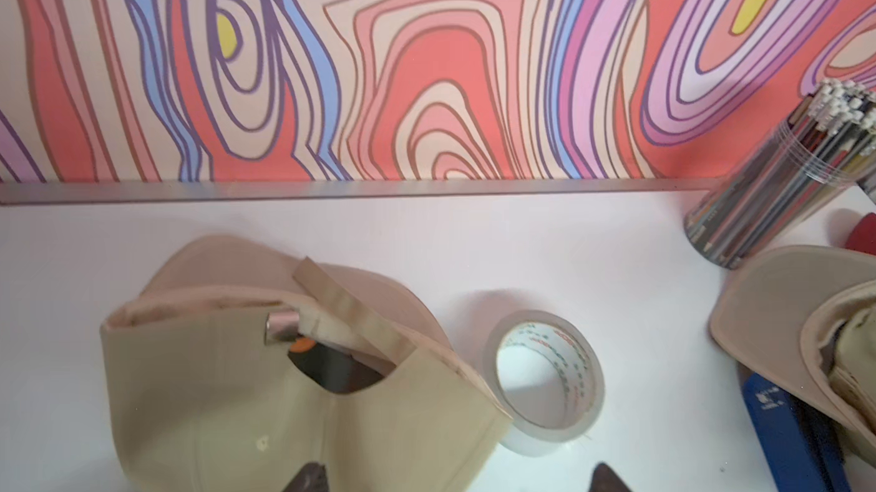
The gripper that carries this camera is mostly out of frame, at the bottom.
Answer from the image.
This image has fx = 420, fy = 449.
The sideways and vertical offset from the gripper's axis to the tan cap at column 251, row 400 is 119 millimeters left and 100 millimeters down.
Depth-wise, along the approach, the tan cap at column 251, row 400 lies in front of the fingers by 123 millimeters.
